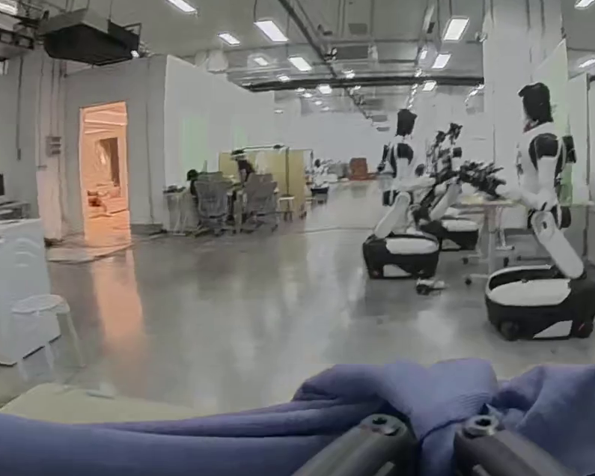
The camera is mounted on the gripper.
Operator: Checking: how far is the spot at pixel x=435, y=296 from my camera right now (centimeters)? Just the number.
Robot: 339.7
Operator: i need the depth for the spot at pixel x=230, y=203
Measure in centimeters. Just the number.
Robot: 735.2
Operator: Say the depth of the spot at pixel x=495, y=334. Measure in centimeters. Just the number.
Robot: 247.4
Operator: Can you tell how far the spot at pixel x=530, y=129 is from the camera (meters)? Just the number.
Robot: 2.200
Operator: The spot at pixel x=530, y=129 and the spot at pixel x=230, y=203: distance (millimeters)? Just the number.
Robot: 5731
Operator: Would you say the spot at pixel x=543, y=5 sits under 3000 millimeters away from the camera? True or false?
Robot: false
